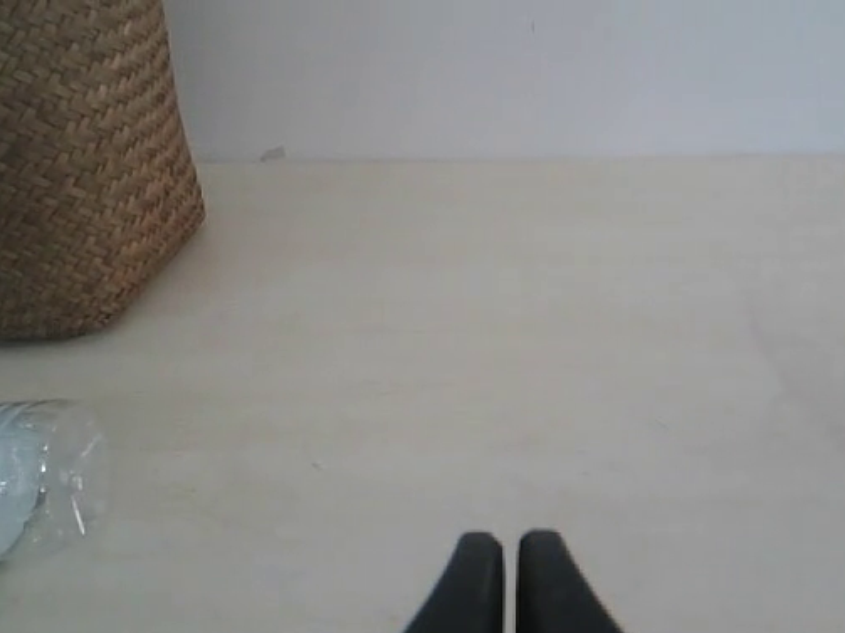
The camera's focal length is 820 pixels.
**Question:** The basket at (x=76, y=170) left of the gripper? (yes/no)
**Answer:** Yes.

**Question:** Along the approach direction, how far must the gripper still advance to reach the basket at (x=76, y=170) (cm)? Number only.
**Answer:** 35

